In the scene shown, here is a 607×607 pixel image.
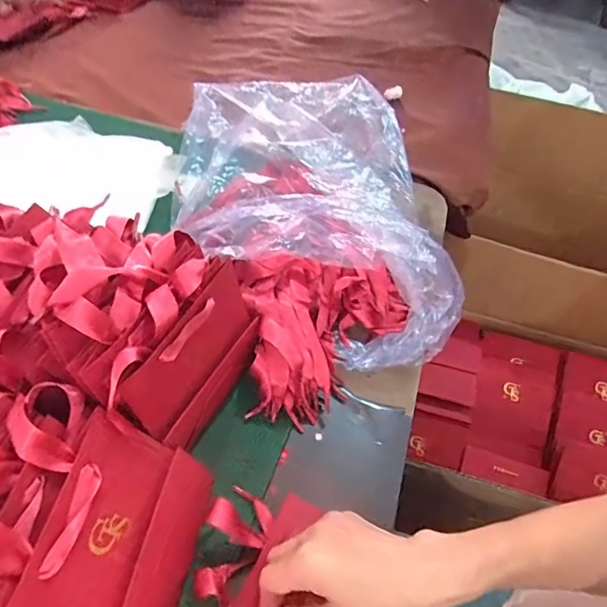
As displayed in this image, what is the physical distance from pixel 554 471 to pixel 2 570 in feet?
2.50

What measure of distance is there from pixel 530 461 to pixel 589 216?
2.372ft

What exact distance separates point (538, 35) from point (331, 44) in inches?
68.88

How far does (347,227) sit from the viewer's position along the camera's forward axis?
1.656ft

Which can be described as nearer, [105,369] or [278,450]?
[105,369]

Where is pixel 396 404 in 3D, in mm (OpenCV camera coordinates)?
(96, 104, 489)

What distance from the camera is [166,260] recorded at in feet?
1.24

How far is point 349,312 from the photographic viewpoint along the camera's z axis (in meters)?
0.50

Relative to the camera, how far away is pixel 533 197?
1190 millimetres

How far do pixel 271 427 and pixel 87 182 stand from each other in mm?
441

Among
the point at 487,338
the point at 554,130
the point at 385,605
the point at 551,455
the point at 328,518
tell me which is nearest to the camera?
the point at 385,605

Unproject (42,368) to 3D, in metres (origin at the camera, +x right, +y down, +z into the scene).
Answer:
(-0.196, 0.049, 0.356)

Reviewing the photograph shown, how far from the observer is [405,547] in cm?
33.1

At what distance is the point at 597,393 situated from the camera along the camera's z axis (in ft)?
2.66

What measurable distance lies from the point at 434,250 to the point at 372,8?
960mm

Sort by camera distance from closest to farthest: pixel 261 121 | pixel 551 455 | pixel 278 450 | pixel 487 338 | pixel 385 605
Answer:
1. pixel 385 605
2. pixel 278 450
3. pixel 261 121
4. pixel 551 455
5. pixel 487 338

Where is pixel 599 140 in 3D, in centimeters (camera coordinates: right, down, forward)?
(64.1, -35.3, 102.5)

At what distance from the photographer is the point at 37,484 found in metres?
0.30

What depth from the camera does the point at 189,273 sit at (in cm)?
34.9

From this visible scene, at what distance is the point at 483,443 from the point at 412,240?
17.81 inches

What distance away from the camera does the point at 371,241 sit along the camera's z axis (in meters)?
0.51

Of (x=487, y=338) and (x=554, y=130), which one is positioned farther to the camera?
(x=554, y=130)

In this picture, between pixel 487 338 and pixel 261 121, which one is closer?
pixel 261 121
